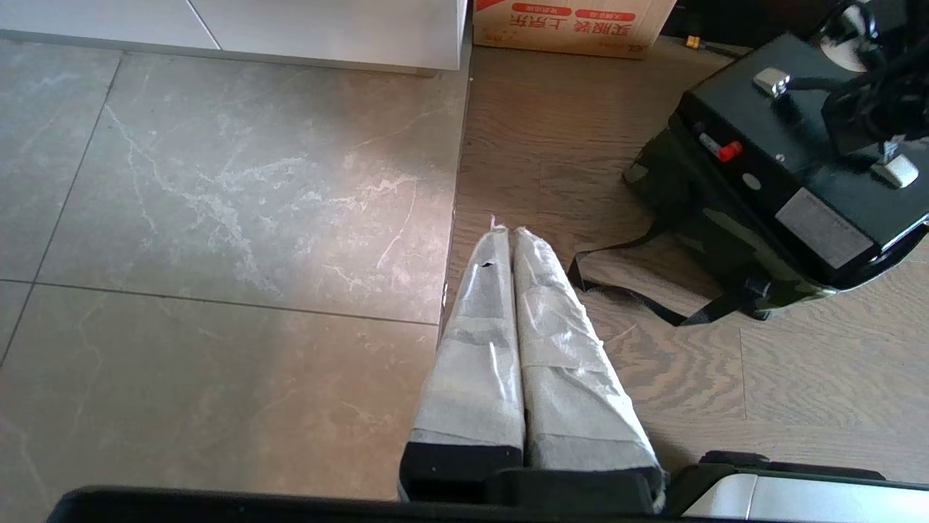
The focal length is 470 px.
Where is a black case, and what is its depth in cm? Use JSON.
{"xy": [799, 159], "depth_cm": 52.2}
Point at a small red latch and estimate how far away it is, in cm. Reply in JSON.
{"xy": [727, 149], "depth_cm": 55.7}
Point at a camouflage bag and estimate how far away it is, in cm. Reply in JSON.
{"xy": [675, 211], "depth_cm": 61.0}
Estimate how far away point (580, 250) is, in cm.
70.9
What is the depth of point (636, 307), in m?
0.684
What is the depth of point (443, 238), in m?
0.710
